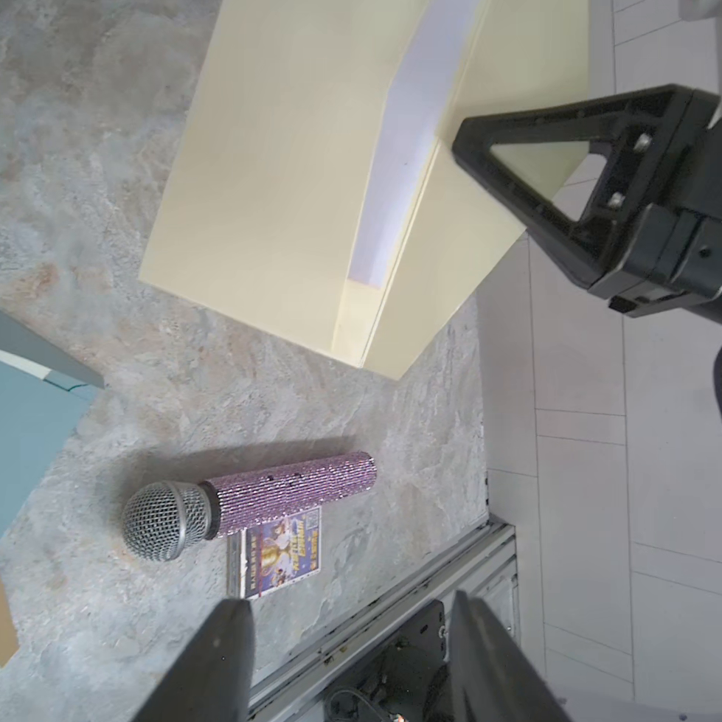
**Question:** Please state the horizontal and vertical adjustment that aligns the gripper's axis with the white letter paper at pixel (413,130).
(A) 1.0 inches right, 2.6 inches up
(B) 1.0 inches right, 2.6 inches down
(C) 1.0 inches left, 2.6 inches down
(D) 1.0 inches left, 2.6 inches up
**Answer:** A

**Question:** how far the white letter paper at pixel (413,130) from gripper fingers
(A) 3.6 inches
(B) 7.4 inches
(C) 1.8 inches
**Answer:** B

